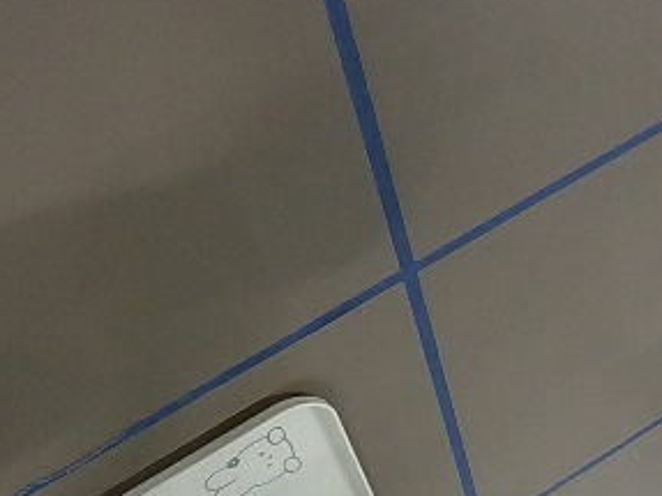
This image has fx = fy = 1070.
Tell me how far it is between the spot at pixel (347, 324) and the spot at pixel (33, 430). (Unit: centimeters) 19.8 centimeters
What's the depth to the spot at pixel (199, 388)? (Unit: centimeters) 64.2 centimeters
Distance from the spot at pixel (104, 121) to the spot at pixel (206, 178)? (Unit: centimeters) 6.8 centimeters
